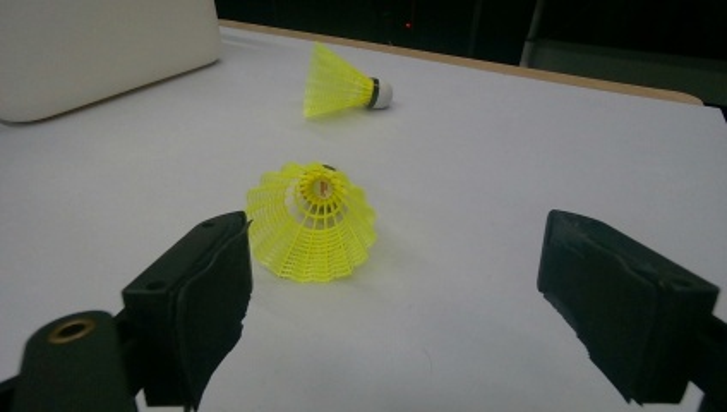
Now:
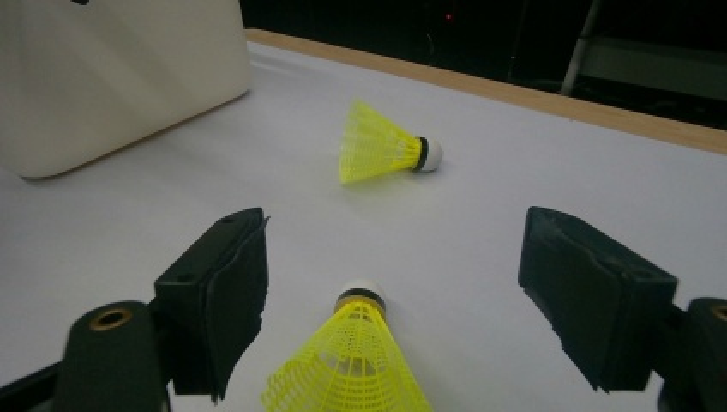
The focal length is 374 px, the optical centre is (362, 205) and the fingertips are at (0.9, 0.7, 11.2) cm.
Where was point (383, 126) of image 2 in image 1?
[340, 63]
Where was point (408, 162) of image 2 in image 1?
[363, 98]
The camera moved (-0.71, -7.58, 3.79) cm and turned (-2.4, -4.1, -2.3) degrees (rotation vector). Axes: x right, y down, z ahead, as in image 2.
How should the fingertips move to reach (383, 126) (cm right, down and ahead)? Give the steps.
Match in image 1: (340, 63)
Lens distortion: small
Corrected for the turn = (340, 63) rotated by (2.4, 4.1, 2.3) degrees = (373, 45)
Disparity in y = 45 - 126 = -81 px
Pixels from centre = 45 - 205 = -160 px
Depth = (focal length · move down - pixels from centre · move ahead) / disparity = (374 · (-7.58) - (-160) · 3.79) / (-81) = (-2834.92 - (-606.4)) / (-81) = -2228.52 / (-81) = 27.5 cm
Right of the camera = (x - centre x) · depth / focal length = (383 - 362) · 27.5 / 374 = 1.5 cm
Down from the camera = (y - centre y) · depth / focal length = (126 - 205) · 27.5 / 374 = -5.8 cm
From the fingertips = (right, down, depth) - fingertips = (1.5, -5.8, 27.5) - (0.9, 0.7, 11.2) = (0.6, -6.5, 16.3) cm
If I closed now, would that point be between the fingertips? no
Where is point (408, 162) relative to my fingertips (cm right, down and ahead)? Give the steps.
Match in image 1: (363, 98)
Lens distortion: small
Corrected for the turn = (363, 98) rotated by (2.4, 4.1, 2.3) degrees = (395, 81)
Disparity in y = 81 - 162 = -81 px
Pixels from centre = 81 - 205 = -124 px
Depth = (focal length · move down - pixels from centre · move ahead) / disparity = (374 · (-7.58) - (-124) · 3.79) / (-81) = (-2834.92 - (-469.96)) / (-81) = -2364.96 / (-81) = 29.2 cm
Right of the camera = (x - centre x) · depth / focal length = (408 - 362) · 29.2 / 374 = 3.6 cm
Down from the camera = (y - centre y) · depth / focal length = (162 - 205) · 29.2 / 374 = -3.4 cm
From the fingertips = (right, down, depth) - fingertips = (3.6, -3.4, 29.2) - (0.9, 0.7, 11.2) = (2.7, -4.1, 18.0) cm
If I closed now, would that point be between the fingertips? no
